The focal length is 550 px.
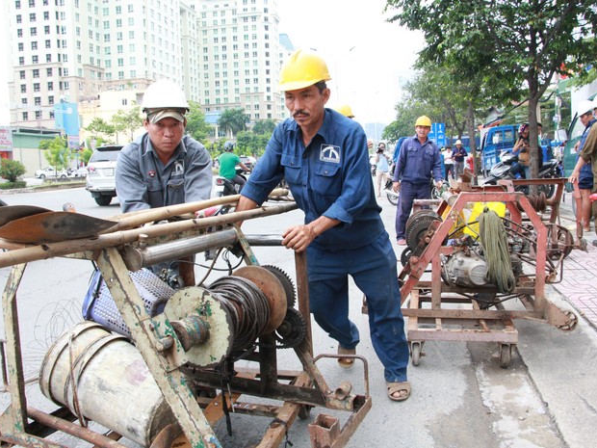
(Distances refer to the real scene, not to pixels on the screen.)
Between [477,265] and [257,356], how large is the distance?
2.10 metres

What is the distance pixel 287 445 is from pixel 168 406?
3.21ft

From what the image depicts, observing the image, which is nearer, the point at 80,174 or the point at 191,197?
the point at 191,197

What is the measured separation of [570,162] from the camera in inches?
457

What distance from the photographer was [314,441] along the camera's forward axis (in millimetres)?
2308

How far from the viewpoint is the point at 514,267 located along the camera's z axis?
4519mm

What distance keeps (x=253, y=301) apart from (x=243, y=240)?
425 millimetres

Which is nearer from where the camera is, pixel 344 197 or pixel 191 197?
pixel 344 197

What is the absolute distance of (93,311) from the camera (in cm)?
274

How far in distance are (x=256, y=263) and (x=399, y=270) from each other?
4491 millimetres

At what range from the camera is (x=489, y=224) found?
4.17m

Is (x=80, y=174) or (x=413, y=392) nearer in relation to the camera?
(x=413, y=392)

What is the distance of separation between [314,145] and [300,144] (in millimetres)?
92

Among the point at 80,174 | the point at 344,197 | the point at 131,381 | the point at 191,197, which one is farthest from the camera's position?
the point at 80,174

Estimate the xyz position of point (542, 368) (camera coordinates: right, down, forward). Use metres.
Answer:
(1.70, 1.01, 3.82)

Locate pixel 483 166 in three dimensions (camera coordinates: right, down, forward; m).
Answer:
(6.45, -2.01, 19.07)

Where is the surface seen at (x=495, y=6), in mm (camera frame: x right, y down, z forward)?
(3426, -3787, 9527)

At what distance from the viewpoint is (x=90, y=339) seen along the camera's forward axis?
2.47 m

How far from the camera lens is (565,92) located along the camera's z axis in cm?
2196

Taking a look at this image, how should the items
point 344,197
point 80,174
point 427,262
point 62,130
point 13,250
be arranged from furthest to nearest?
point 62,130
point 80,174
point 427,262
point 344,197
point 13,250

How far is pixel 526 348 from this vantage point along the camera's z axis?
4202mm

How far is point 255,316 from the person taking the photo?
2375 millimetres

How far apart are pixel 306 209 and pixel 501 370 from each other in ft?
6.22
